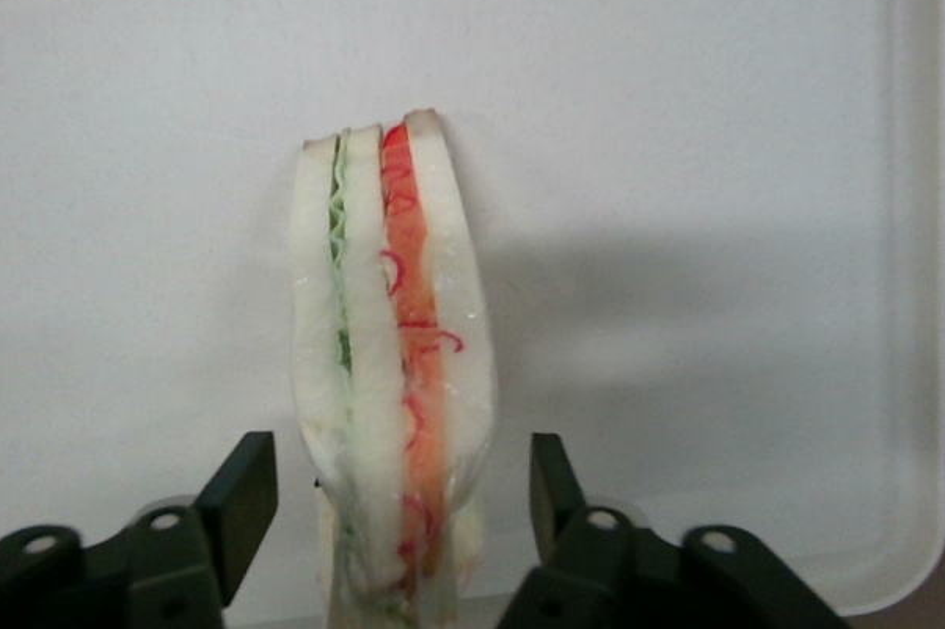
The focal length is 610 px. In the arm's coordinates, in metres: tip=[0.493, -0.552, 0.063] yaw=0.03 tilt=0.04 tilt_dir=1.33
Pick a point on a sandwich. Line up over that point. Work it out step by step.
Sandwich: at (393, 347)
Spot straight below the gripper: (406, 455)
Offset right in the picture: about -0.001 m
Offset up in the picture: about 0.036 m
Picture right, in the arm's axes = (cos(yaw), sin(yaw)) = (cos(0.03), sin(0.03)) = (1.000, 0.030)
Picture up, in the arm's axes = (-sin(yaw), cos(yaw)) = (-0.030, 1.000)
Move = offset right * picture right + offset up * picture up = -0.001 * (1.000, 0.030) + 0.036 * (-0.030, 1.000) = (-0.002, 0.036) m
Target = tip + move = (0.493, -0.552) + (-0.002, 0.036) = (0.491, -0.516) m
Length of the move = sqrt((-0.002)^2 + 0.036^2) = 0.036 m
Lined up to begin with (within 0.02 m)? 0.036 >= 0.02, so no
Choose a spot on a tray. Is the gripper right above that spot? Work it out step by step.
Tray: at (699, 190)
Spot straight below the gripper: (406, 455)
Offset right in the picture: about 0.100 m
Offset up in the picture: about 0.070 m
Picture right, in the arm's axes = (cos(yaw), sin(yaw)) = (cos(0.03), sin(0.03)) = (1.000, 0.030)
Picture up, in the arm's axes = (-sin(yaw), cos(yaw)) = (-0.030, 1.000)
Move = offset right * picture right + offset up * picture up = 0.100 * (1.000, 0.030) + 0.070 * (-0.030, 1.000) = (0.098, 0.073) m
Target = tip + move = (0.493, -0.552) + (0.098, 0.073) = (0.591, -0.479) m
Length of the move = sqrt(0.098^2 + 0.073^2) = 0.122 m
Lined up (within 0.02 m)? 0.122 >= 0.02, so no
